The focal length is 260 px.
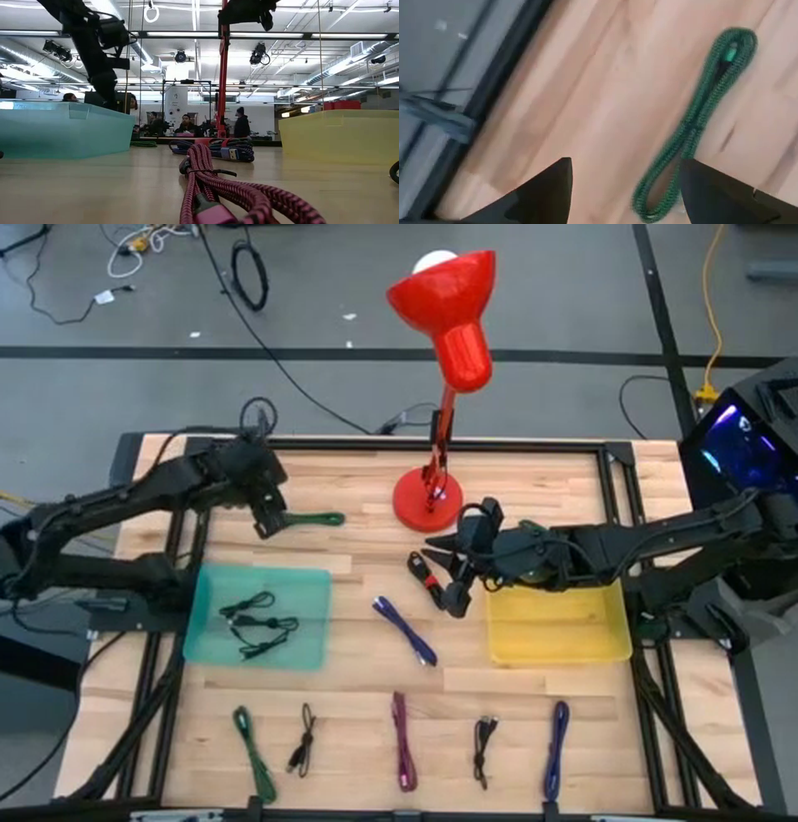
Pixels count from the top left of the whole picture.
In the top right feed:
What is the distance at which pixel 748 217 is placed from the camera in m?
0.061

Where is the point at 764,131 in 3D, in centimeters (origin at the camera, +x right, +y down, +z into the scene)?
(12.2, 1.4, 18.9)

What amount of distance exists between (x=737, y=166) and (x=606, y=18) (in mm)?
168

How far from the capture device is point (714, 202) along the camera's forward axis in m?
0.077

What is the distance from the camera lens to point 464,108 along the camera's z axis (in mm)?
255

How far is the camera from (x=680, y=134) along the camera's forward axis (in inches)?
7.76

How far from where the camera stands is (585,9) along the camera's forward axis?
0.829 feet

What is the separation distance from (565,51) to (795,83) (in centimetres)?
19.0

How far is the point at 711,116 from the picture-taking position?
0.202 m

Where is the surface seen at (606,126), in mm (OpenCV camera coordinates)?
(6, 13, 227)

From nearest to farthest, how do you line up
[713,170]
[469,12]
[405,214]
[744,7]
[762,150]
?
[713,170] → [762,150] → [744,7] → [405,214] → [469,12]

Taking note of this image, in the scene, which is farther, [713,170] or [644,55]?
[644,55]

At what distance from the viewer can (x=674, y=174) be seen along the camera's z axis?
0.644 feet

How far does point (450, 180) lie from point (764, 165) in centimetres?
28.1

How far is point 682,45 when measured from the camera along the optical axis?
21.9 cm

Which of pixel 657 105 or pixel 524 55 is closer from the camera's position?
pixel 657 105

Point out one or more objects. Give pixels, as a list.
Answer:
- green cable (691, 131)

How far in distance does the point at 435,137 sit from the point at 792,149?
0.299 metres
